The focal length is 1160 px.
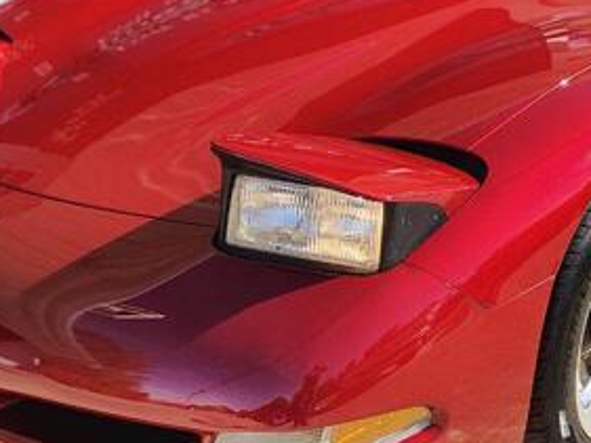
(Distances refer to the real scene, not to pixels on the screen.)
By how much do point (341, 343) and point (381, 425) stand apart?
7.1 inches

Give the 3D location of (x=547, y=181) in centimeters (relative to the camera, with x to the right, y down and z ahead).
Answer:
(44, -7, 200)

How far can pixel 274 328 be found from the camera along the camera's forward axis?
5.98ft

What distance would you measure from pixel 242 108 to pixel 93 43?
23.7 inches

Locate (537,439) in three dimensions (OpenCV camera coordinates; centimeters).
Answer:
(45, 41, 214)

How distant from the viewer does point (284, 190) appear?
1.90 meters

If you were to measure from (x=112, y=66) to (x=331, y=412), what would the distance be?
117 centimetres

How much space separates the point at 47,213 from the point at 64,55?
690 millimetres

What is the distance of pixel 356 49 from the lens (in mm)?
2506

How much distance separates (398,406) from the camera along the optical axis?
1.86 meters

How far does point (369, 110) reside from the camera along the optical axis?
87.9 inches

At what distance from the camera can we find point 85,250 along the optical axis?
82.1 inches

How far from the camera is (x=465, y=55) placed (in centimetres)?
237

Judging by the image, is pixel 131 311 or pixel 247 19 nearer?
pixel 131 311

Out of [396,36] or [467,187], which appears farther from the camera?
[396,36]

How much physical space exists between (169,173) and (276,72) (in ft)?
1.27

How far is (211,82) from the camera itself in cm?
250

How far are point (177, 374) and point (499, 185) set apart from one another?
0.62 m

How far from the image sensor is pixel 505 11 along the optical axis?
8.53 feet

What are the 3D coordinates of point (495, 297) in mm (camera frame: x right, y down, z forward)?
(334, 127, 1926)
